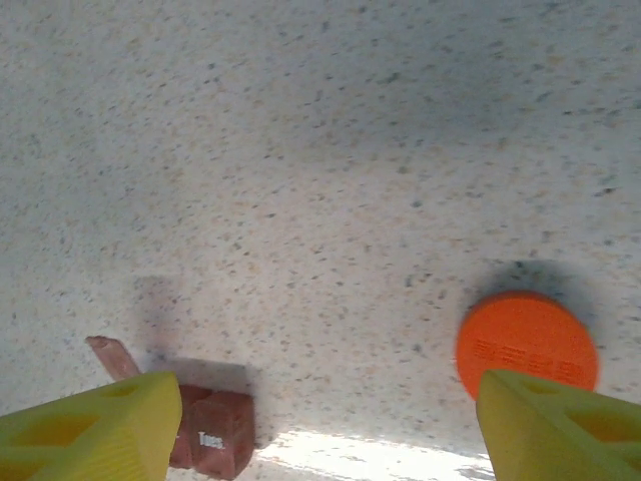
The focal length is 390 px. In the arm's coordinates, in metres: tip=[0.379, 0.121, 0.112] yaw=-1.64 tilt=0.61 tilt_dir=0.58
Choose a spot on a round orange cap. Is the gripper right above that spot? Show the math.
Round orange cap: pixel (526, 343)
Where the gripper would land: (409, 320)
Error right in the image ≈ 0.048 m
Error up in the image ≈ -0.004 m
Image right, in the arm's axes = (cos(yaw), sin(yaw)) = (cos(-1.64), sin(-1.64)) = (-0.069, -0.998)
Image up, in the arm's axes = (-sin(yaw), cos(yaw)) = (0.998, -0.069)
Move = error right * image right + error up * image up = 0.048 * (-0.069, -0.998) + (-0.004) * (0.998, -0.069) = (-0.007, -0.048) m
New position = tip + move = (0.379, 0.121) + (-0.007, -0.048) = (0.372, 0.073) m
Length of the move = sqrt((-0.007)^2 + (-0.048)^2) = 0.049 m
Lined up (within 0.02 m)? 0.049 >= 0.02, so no
